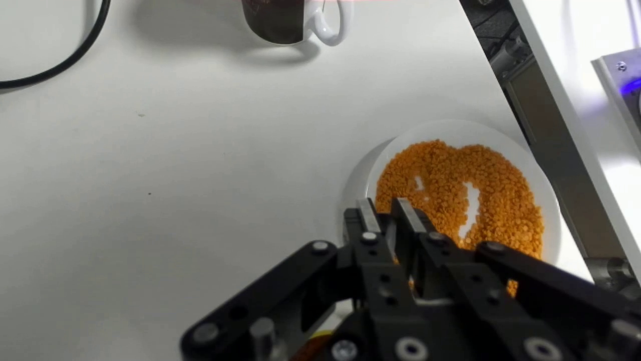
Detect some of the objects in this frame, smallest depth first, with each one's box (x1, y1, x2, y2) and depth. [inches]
1. orange lentil: [376, 140, 544, 259], 13.3 in
2. white plate: [366, 120, 561, 264], 13.7 in
3. black cable: [0, 0, 111, 89], 14.0 in
4. silver metal device: [592, 48, 641, 149], 23.4 in
5. silver metal device: [489, 35, 530, 79], 26.6 in

